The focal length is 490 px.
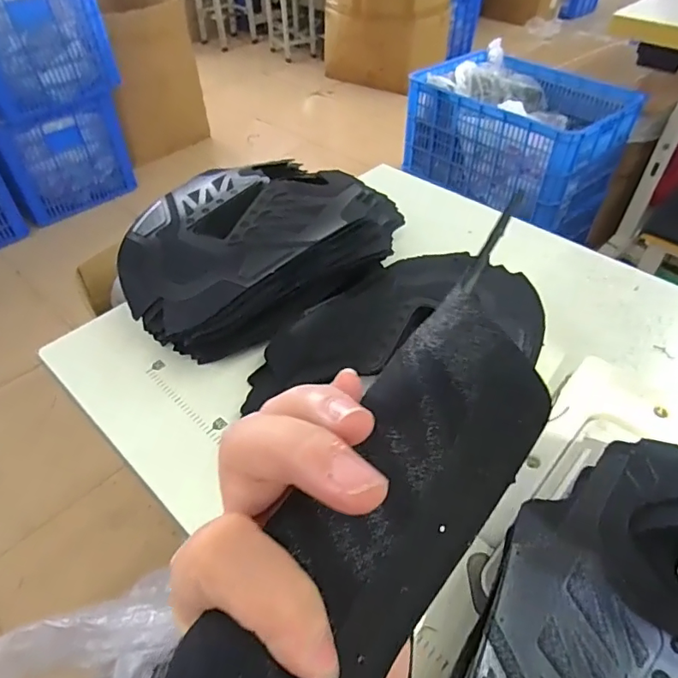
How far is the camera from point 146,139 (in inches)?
96.30

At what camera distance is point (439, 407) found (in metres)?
0.145

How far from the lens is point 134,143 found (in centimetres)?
242.1

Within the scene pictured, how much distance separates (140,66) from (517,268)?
92.46 inches

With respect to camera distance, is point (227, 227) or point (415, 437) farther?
point (227, 227)

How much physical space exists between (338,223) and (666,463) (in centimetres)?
34.5

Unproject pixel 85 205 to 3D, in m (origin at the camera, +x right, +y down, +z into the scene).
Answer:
(-1.093, -0.573, 2.130)

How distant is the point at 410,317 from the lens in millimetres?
473

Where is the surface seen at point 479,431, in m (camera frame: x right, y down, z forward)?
(0.042, 0.027, 0.147)

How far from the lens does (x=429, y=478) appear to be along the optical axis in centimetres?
13.9

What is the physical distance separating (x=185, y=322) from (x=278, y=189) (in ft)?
0.605

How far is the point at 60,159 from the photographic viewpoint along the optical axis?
197.2 centimetres

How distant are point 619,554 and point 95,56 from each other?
7.469 feet

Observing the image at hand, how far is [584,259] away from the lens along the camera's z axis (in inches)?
23.43

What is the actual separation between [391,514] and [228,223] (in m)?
0.409

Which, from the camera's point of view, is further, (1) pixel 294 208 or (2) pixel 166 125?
(2) pixel 166 125

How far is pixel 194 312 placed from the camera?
0.444 m

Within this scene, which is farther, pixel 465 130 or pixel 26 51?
pixel 26 51

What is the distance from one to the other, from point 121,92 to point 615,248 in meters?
2.183

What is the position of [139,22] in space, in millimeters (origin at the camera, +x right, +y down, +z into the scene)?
(-882, -1396, 2183)

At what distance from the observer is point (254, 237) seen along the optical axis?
0.475 m

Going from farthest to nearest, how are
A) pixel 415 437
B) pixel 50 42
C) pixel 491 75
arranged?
1. pixel 50 42
2. pixel 491 75
3. pixel 415 437

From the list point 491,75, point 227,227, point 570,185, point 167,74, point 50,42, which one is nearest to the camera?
point 227,227
